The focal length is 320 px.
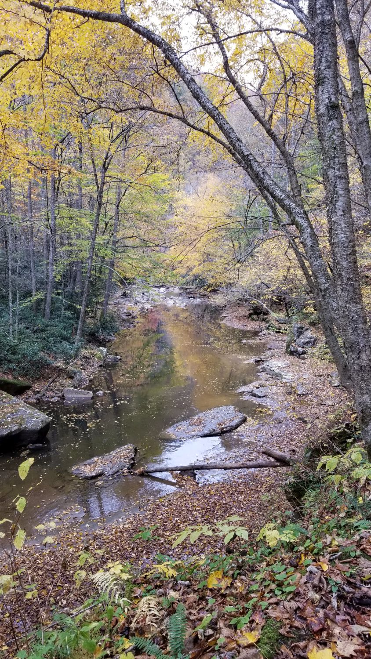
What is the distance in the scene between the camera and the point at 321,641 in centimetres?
170

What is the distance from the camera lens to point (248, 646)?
1801mm

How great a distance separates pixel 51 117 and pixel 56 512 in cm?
899

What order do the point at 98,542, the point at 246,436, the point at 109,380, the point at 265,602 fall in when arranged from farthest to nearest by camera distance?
the point at 109,380 → the point at 246,436 → the point at 98,542 → the point at 265,602

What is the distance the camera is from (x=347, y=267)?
2.90 m

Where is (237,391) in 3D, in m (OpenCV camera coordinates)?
(1.88, 2.23, 11.38)

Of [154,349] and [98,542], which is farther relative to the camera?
[154,349]

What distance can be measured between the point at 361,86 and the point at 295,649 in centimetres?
672

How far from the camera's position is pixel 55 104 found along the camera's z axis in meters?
7.39

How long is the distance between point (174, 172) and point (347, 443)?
5793mm

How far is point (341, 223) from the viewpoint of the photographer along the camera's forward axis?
2932 millimetres

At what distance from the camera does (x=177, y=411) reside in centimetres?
992

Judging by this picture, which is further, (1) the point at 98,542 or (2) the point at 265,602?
(1) the point at 98,542

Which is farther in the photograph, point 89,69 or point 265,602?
point 89,69

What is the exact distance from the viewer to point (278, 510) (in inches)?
172

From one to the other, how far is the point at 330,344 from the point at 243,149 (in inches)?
107

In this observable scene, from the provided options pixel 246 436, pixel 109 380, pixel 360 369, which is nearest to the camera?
pixel 360 369

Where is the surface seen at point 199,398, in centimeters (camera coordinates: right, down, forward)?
(49, 239, 1089)

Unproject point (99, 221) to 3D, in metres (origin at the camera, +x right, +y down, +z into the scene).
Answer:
(-3.98, -4.97, 14.56)

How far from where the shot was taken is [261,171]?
370 cm

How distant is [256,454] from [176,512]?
241 cm

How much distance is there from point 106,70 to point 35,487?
798 centimetres

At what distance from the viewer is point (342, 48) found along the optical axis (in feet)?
22.4
